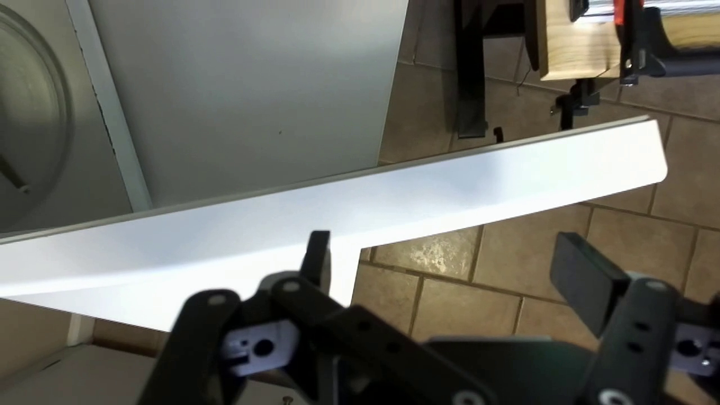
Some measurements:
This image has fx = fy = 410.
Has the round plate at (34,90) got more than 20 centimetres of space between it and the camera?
yes
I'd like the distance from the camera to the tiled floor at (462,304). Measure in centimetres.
about 124.3 centimetres
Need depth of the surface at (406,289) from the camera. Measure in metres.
about 1.249 metres
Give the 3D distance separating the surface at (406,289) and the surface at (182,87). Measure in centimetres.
about 90.2 centimetres
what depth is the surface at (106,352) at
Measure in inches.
about 45.9 inches
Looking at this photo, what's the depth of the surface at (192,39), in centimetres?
about 53.5 centimetres
